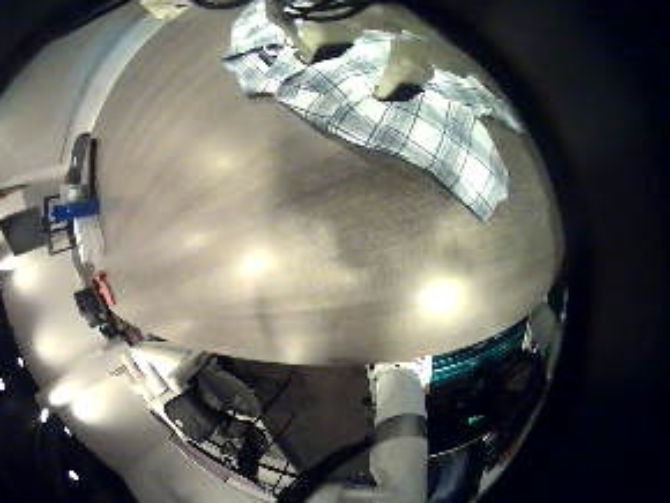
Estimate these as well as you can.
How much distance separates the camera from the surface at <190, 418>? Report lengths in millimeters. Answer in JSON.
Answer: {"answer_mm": 550}
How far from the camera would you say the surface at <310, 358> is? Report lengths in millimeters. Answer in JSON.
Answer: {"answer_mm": 245}
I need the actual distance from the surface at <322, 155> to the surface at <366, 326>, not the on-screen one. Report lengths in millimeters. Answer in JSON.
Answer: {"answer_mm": 215}
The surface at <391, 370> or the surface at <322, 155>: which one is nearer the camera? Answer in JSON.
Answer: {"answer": "surface at <322, 155>"}
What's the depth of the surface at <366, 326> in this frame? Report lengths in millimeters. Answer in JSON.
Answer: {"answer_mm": 226}
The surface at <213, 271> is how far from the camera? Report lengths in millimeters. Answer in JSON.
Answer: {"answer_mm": 235}
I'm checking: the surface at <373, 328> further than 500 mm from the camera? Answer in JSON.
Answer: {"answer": false}
